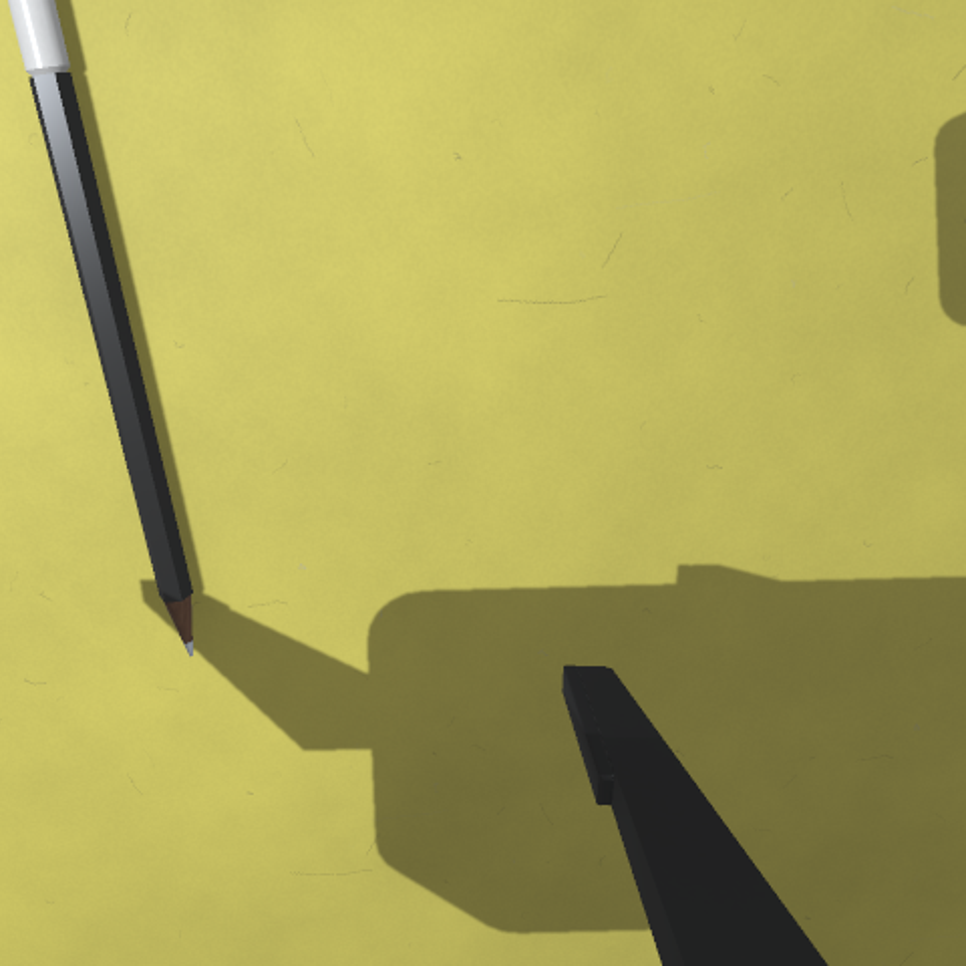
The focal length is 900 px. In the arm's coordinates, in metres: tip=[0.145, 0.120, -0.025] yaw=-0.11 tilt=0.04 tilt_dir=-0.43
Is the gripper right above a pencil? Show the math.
Pencil: at (103, 298)
Where the gripper would land: (273, 518)
Offset right in the image ≈ -0.028 m
Offset up in the image ≈ 0.049 m
Image right, in the arm's axes = (cos(yaw), sin(yaw)) = (cos(-0.11), sin(-0.11)) = (0.994, -0.110)
Image up, in the arm's axes = (-sin(yaw), cos(yaw)) = (0.110, 0.994)
Move = offset right · image right + offset up · image up = -0.028 · (0.994, -0.110) + 0.049 · (0.110, 0.994) = (-0.022, 0.052) m
New position = tip + move = (0.145, 0.120) + (-0.022, 0.052) = (0.123, 0.172) m
Distance to move = √((-0.022)² + 0.052²) = 0.056 m
Lined up (within 0.02 m)? 0.056 ≥ 0.02, so no
